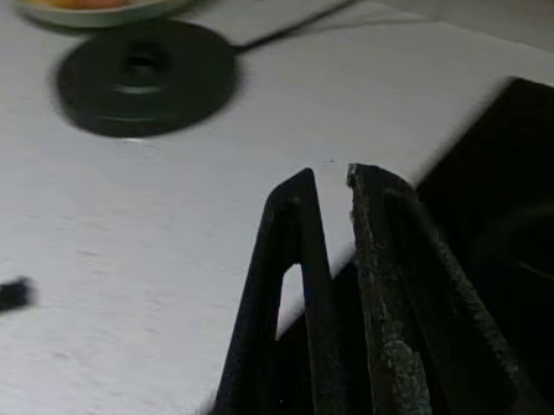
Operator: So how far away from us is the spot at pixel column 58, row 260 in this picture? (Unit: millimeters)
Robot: 454 mm.
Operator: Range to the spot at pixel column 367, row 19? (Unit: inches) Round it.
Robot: 26 in.
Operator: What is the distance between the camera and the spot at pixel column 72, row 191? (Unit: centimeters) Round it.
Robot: 50 cm.
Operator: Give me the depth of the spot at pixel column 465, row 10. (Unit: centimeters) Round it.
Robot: 63 cm.
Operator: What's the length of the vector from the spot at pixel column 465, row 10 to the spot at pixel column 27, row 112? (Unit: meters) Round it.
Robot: 0.34 m.
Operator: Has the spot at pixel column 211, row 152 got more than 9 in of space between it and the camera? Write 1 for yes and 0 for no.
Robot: 1
